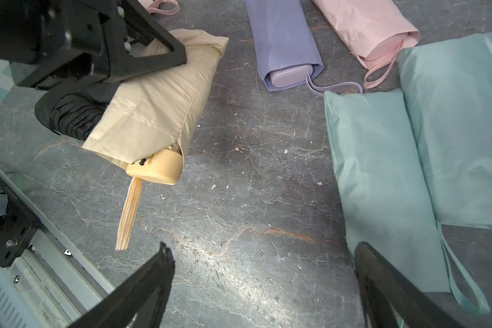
<question>My fingers vs the beige sleeve at column 154, row 93: how far apart, left to right?</question>
<answer>9cm left</answer>
<question>Please find the distance between the beige umbrella at column 156, row 169 and the gripper's fingertips.</question>
<answer>11cm</answer>
<question>The beige sleeve at column 154, row 93: how far in front of the fingers, along the direction the hand points?</question>
<answer>10cm</answer>
